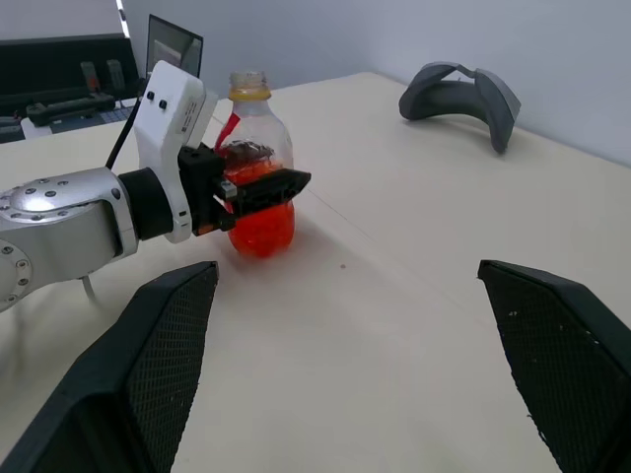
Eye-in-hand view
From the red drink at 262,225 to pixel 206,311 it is 0.238 meters.
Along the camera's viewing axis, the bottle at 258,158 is 0.290 meters out.
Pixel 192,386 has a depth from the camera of 0.082 meters.
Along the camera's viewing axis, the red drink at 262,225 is 0.329 meters out.
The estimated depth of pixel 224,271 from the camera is 0.329 meters.
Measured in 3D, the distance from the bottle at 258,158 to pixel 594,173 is 0.436 meters.
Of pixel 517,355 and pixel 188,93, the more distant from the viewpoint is pixel 188,93.
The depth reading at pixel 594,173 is 0.483 meters.
